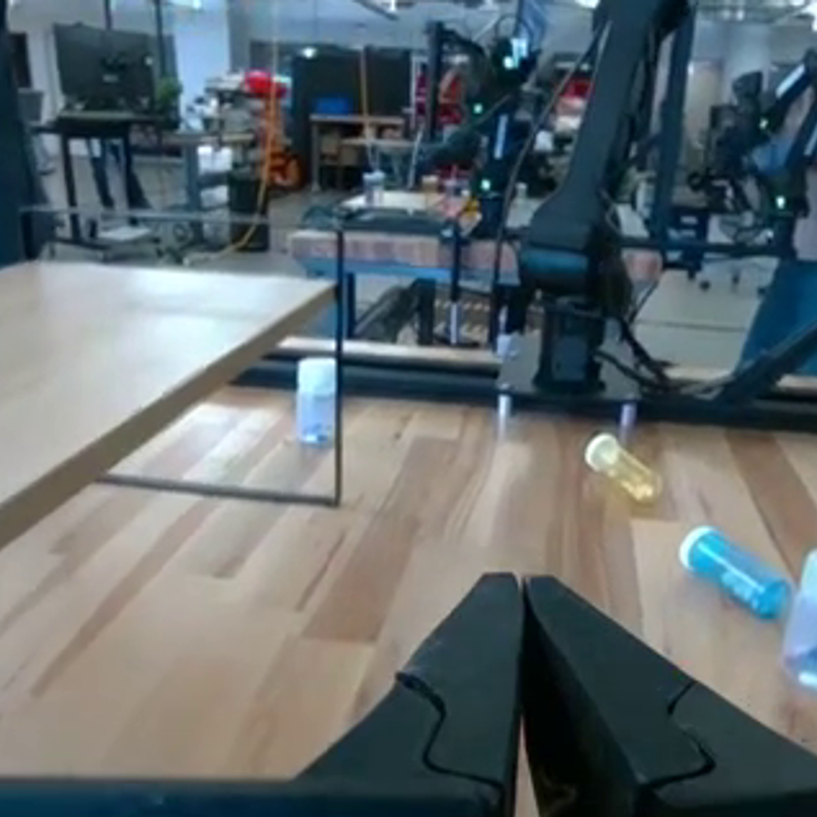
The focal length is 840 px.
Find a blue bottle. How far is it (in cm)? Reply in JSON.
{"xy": [712, 555], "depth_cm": 47.7}
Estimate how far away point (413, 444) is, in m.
0.658
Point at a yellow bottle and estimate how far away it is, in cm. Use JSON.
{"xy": [609, 454], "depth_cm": 60.9}
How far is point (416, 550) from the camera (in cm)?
50.1
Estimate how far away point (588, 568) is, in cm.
48.9
